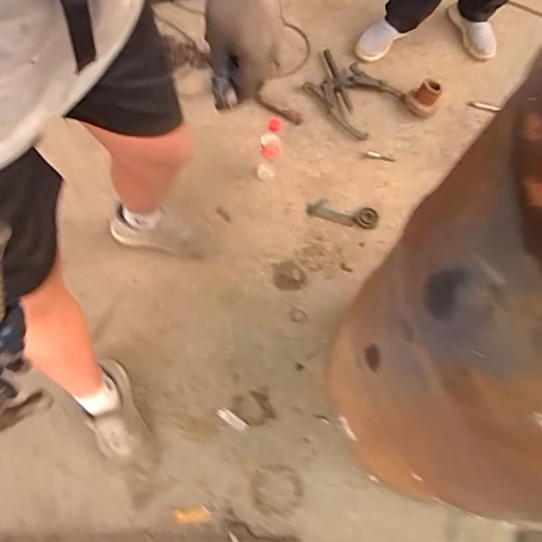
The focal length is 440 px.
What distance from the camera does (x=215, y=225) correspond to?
1.34 metres

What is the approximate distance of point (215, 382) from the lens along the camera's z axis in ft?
3.84

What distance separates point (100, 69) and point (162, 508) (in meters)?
0.96

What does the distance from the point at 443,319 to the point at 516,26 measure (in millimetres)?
1700

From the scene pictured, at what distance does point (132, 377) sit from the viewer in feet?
3.79

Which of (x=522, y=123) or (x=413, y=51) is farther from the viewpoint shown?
(x=413, y=51)

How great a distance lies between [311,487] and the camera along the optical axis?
1.10 meters

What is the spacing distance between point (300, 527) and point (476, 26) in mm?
1791

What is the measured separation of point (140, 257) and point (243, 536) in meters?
0.78

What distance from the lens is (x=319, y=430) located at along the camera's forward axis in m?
1.14

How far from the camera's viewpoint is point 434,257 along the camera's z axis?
1.843 feet

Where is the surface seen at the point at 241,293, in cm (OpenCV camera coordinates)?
(-8.7, 6.5, 127.7)

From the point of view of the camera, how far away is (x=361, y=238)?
1.38 meters

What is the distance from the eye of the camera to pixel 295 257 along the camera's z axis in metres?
1.33

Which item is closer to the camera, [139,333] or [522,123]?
[522,123]

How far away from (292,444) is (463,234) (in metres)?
0.82

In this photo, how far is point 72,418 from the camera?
43.88 inches

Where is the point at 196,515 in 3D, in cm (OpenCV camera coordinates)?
(-17.9, 58.5, 104.7)

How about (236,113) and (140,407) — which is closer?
(140,407)

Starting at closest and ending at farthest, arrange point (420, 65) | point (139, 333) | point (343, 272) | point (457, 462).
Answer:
point (457, 462) → point (139, 333) → point (343, 272) → point (420, 65)

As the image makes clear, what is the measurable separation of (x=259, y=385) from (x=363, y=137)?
89.3 centimetres

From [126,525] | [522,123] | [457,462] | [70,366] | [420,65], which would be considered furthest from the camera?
[420,65]

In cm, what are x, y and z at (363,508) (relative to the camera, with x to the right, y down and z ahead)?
(22.7, 58.6, 108.9)
